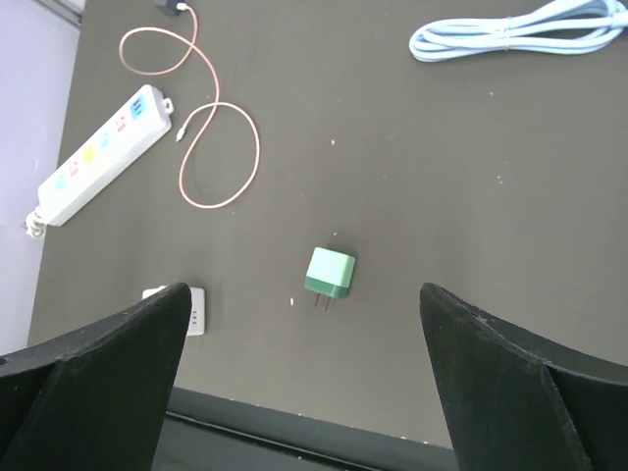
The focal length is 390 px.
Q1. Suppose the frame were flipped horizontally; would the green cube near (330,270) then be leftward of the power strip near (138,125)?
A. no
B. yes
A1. B. yes

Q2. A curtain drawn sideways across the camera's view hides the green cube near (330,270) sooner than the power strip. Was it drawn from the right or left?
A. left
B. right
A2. B. right

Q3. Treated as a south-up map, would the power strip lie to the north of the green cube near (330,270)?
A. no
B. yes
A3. A. no

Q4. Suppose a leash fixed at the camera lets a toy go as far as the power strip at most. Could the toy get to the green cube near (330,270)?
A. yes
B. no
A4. A. yes

